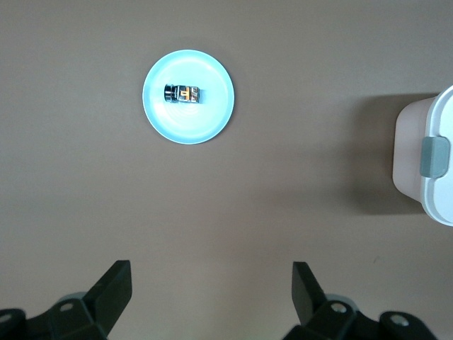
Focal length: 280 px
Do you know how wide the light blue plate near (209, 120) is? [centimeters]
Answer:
about 18.5 centimeters
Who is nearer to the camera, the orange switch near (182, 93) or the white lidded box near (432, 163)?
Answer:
the white lidded box
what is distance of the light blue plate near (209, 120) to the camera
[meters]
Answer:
about 0.572 meters
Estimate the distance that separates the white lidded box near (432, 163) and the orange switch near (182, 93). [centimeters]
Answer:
about 44.4 centimeters
